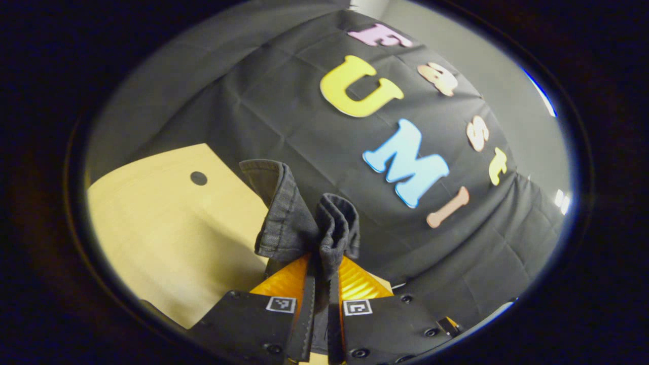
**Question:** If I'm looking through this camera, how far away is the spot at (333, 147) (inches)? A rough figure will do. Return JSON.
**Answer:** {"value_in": 22}

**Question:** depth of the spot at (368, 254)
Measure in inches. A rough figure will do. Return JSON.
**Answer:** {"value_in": 28}

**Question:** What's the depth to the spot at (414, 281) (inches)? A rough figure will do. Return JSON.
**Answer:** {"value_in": 24}

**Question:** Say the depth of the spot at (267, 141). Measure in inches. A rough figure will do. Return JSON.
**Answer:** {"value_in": 22}

